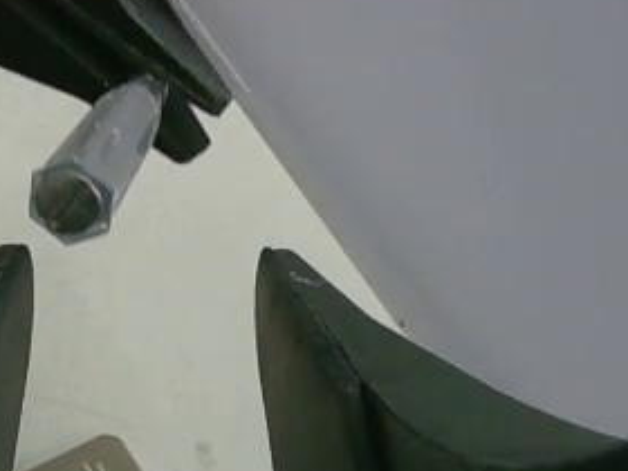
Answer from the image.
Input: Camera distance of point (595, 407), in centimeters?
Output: Roughly 69.2 centimeters.
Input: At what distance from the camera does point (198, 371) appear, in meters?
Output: 0.553 meters.
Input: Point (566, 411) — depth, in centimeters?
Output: 70.6 centimeters or so.
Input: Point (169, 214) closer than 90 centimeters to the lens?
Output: yes
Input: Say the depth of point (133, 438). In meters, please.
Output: It's roughly 0.485 meters from the lens.
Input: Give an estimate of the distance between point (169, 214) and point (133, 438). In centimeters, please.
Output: roughly 20.0 centimeters
